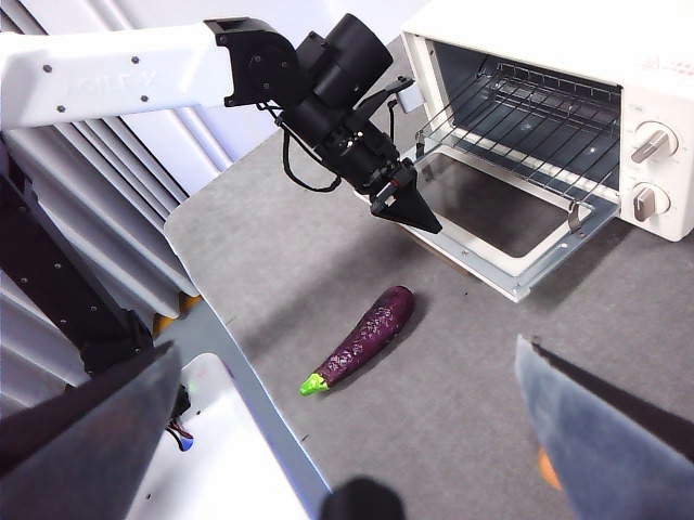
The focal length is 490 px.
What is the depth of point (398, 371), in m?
0.551
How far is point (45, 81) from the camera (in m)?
0.344
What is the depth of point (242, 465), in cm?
54.9
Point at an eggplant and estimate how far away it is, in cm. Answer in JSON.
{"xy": [384, 320], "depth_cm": 55.6}
